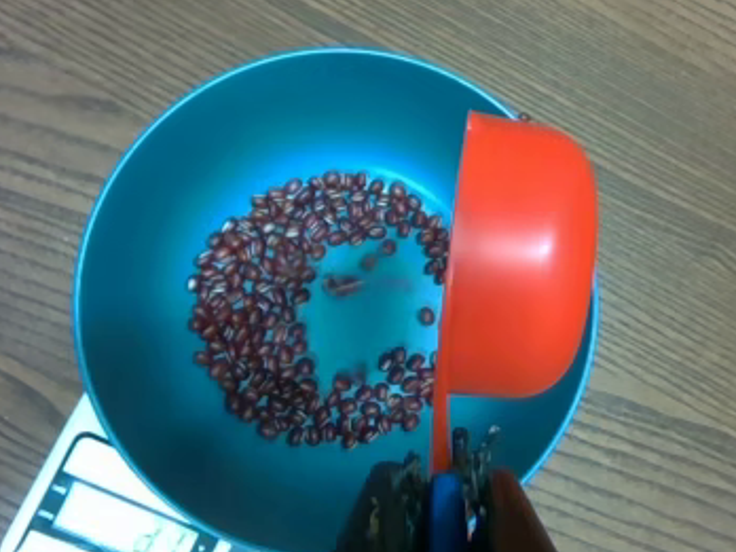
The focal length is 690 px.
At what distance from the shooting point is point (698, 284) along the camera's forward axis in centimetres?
34.2

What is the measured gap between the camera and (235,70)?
22.8cm

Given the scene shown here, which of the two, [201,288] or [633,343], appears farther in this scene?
[633,343]

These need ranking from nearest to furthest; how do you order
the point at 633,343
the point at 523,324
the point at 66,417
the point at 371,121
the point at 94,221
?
the point at 523,324 → the point at 94,221 → the point at 371,121 → the point at 66,417 → the point at 633,343

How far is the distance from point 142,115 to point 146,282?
0.356ft

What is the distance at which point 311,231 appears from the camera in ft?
0.925

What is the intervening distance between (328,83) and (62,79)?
0.150 metres

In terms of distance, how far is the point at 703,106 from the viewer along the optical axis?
35.7 centimetres

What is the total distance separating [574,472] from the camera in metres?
0.324

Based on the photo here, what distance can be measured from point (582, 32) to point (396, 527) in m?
0.344

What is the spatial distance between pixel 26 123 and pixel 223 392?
0.157 meters

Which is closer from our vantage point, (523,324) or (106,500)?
(523,324)

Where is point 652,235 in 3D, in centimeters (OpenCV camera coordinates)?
(15.0, -2.1, 34.4)

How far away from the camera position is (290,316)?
27.8 centimetres

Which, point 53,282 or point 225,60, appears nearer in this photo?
point 53,282

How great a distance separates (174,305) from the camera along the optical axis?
0.271 meters

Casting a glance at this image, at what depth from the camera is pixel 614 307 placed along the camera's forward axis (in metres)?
0.337

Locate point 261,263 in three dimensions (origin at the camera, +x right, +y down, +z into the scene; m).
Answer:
(-0.041, -0.005, 0.279)

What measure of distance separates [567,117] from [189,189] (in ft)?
0.647

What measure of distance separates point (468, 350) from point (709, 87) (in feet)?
1.039

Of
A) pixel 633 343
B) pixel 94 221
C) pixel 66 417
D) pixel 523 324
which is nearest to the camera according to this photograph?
pixel 523 324

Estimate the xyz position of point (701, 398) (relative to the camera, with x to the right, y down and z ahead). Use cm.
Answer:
(17.1, 6.3, 33.4)

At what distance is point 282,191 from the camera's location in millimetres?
284
